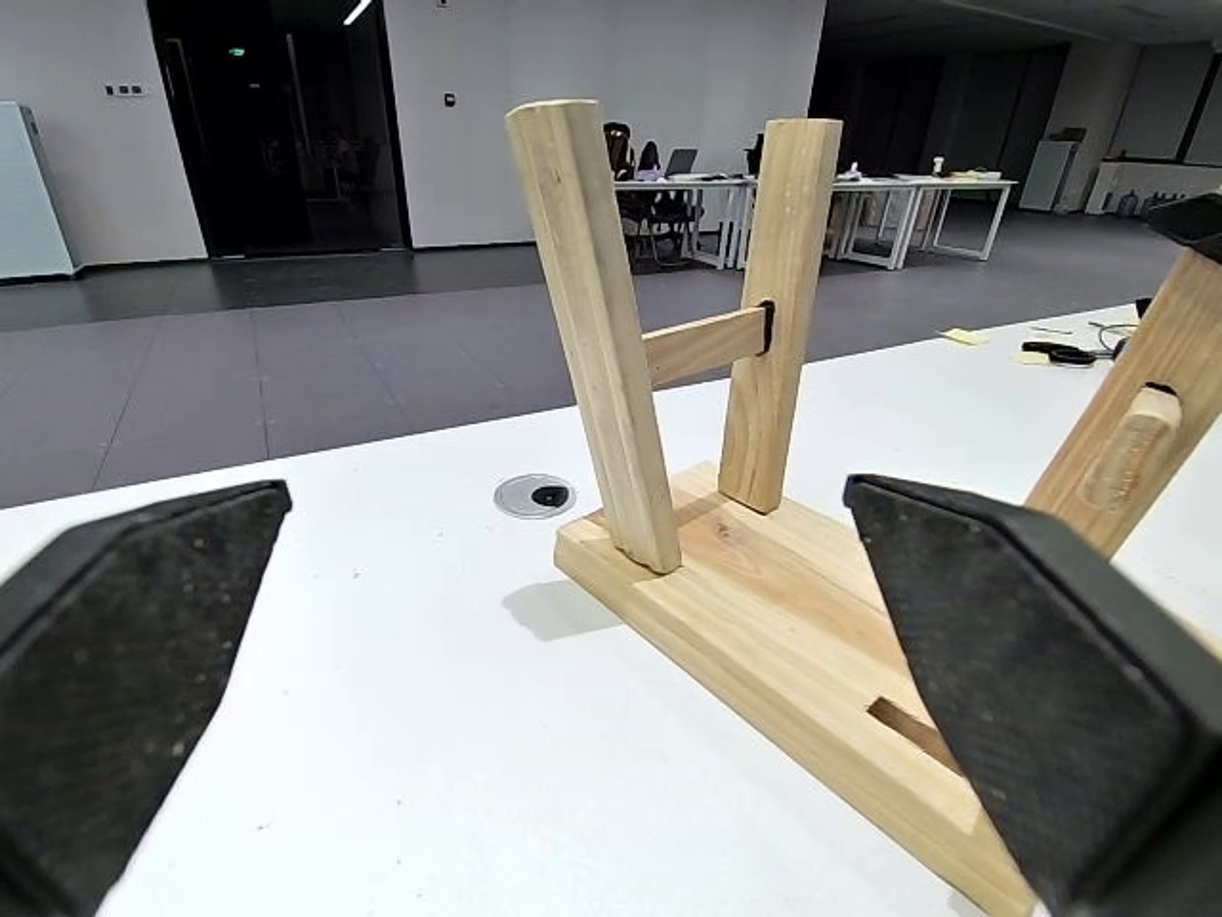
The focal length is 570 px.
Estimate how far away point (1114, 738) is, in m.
0.047
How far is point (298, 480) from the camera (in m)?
0.431
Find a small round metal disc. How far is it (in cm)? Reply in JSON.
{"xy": [527, 495], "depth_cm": 42.1}
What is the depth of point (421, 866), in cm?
19.8
